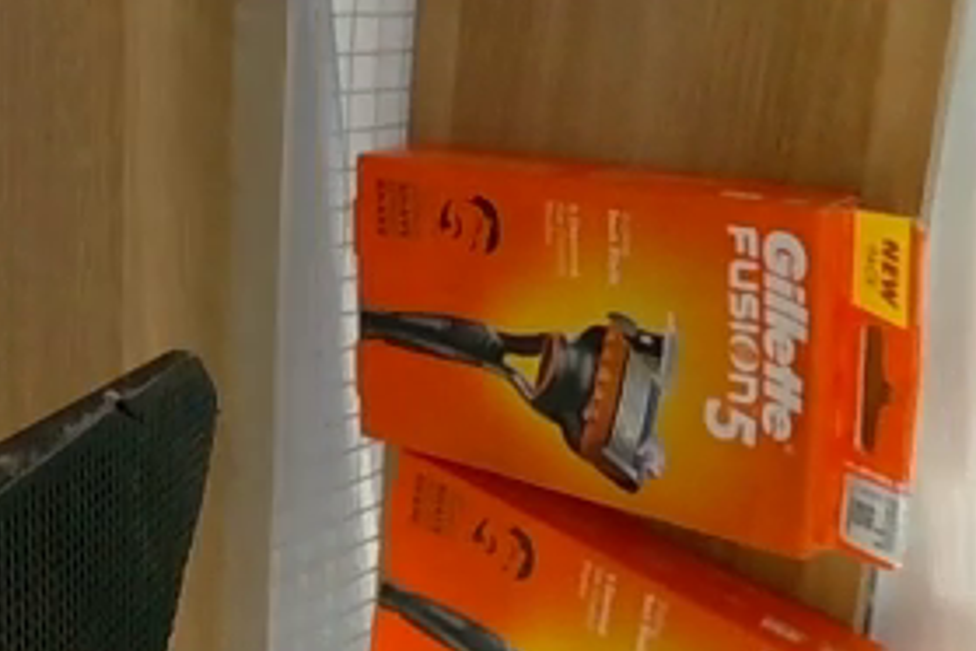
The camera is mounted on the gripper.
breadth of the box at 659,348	4.0 inches.
